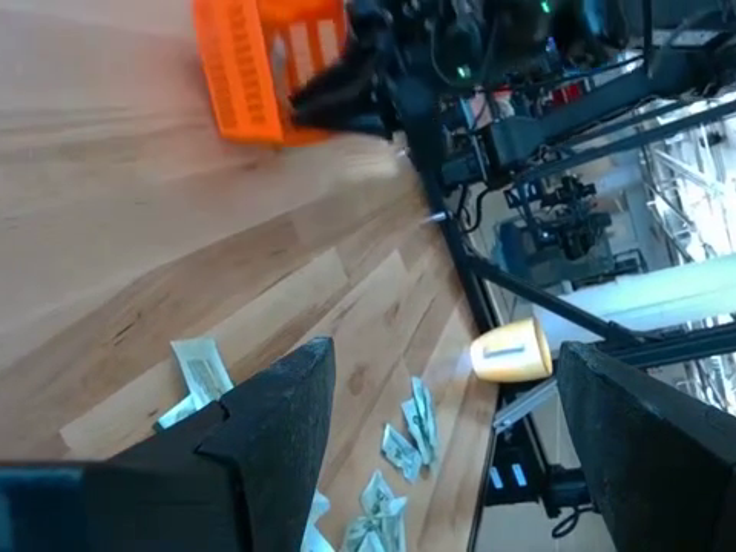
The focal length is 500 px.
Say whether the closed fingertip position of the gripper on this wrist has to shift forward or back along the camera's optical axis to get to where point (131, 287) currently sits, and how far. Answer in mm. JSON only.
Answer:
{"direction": "forward", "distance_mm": 151}

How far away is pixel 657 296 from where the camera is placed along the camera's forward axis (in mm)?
3076

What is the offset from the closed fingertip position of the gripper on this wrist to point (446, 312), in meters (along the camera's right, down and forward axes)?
(0.090, 0.029, 0.566)

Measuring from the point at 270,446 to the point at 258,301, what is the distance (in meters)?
0.27

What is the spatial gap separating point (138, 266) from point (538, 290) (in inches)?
26.02

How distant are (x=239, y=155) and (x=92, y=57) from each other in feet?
0.36

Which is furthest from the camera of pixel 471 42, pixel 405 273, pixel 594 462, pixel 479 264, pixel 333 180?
pixel 479 264

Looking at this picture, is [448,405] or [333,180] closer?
[333,180]

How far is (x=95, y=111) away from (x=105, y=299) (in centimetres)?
10.2

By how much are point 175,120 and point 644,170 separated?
4.29 metres

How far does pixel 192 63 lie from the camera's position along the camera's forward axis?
349 millimetres

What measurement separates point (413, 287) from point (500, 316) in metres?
0.29

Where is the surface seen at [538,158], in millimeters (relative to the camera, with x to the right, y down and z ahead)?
(237, -162, 671)

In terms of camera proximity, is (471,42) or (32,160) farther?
(471,42)

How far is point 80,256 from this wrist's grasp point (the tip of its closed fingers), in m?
0.20

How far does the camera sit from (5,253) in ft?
0.70

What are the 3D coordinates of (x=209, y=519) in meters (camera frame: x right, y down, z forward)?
(-0.018, 0.027, 0.057)

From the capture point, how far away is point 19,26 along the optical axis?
247 mm

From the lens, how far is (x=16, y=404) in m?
0.20

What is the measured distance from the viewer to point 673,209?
383.8 centimetres

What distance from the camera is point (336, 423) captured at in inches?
14.91

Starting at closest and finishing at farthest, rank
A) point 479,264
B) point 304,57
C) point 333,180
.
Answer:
point 304,57
point 333,180
point 479,264

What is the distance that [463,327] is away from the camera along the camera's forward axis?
717mm

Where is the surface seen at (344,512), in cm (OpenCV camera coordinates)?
(-1.7, 17.0, 35.6)

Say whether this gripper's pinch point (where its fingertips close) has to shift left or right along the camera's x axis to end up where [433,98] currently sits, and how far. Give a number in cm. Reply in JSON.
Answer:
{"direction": "right", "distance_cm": 2.4}

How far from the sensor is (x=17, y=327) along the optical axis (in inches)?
8.23

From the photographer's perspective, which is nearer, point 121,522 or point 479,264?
point 121,522
